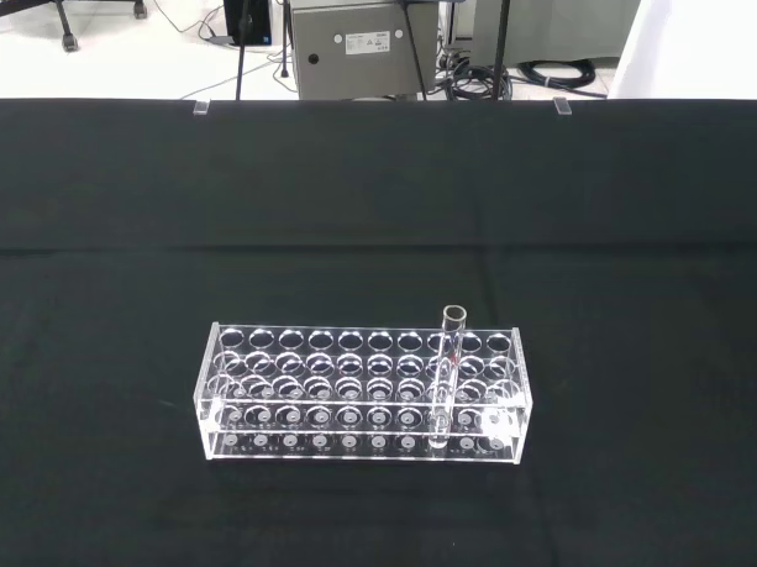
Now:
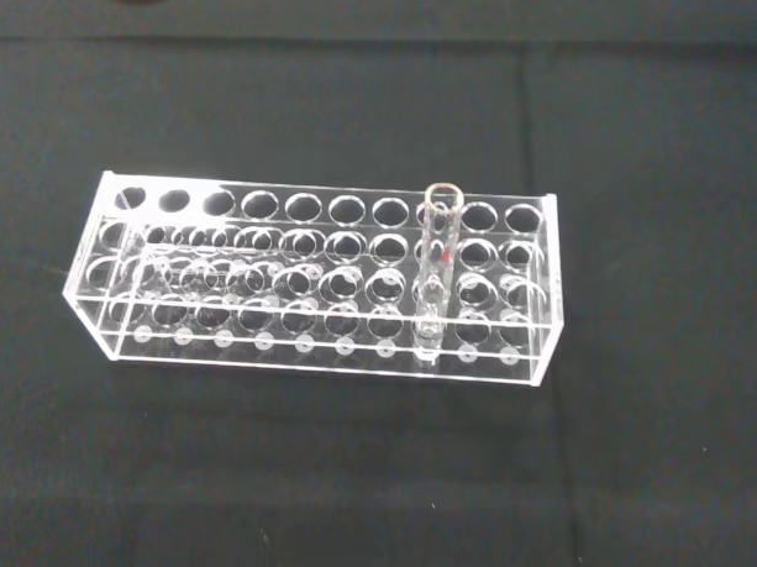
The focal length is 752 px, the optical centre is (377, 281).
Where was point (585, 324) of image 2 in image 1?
[546, 422]
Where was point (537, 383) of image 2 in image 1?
[518, 461]
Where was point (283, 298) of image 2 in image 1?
[336, 401]
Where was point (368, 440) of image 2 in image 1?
[401, 503]
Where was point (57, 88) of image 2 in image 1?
[151, 280]
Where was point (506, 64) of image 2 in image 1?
[471, 258]
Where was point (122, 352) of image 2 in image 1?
[216, 452]
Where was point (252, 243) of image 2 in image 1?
[315, 366]
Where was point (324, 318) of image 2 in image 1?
[364, 418]
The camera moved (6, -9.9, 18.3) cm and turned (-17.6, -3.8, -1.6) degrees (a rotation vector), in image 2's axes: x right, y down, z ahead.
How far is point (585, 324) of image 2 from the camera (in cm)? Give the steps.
Same point in image 1: (546, 422)
Lens distortion: small
Corrected for the turn = (546, 422) rotated by (17.6, 3.8, 1.6) degrees = (597, 195)
Shift in y = 195 - 324 = -129 px
Pixels from centre = 195 - 281 = -86 px
Depth = (focal length * move down - pixels from centre * move ahead) / shift = (752 * (-9.9) - (-86) * 18.3) / (-129) = (-7444.8 - (-1573.8)) / (-129) = -5871 / (-129) = 45.5 cm
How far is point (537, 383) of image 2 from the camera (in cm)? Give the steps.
Same point in image 1: (518, 461)
Lens distortion: small
Corrected for the turn = (518, 461) rotated by (17.6, 3.8, 1.6) degrees = (564, 232)
Shift in y = 232 - 383 = -151 px
Pixels from centre = 232 - 281 = -49 px
Depth = (focal length * move down - pixels from centre * move ahead) / shift = (752 * (-9.9) - (-49) * 18.3) / (-151) = (-7444.8 - (-896.7)) / (-151) = -6548.1 / (-151) = 43.4 cm
